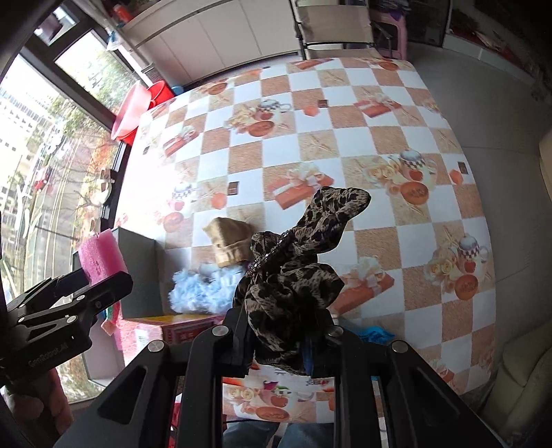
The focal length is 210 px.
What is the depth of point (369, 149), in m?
0.313
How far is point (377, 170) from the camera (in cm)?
30.2
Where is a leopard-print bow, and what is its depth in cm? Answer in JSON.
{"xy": [286, 283], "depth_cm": 8.9}
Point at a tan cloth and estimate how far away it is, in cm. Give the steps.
Position in the image: (228, 235)
Opposite edges: (224, 217), (237, 262)
Size in pixels = √((237 − 224)² + (262 − 217)²) = 47 px
Physical size ≈ 6.6 cm
Depth = focal length × physical size / size in pixels = 210 × 6.6 / 47 = 29.5 cm
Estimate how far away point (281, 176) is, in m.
0.336
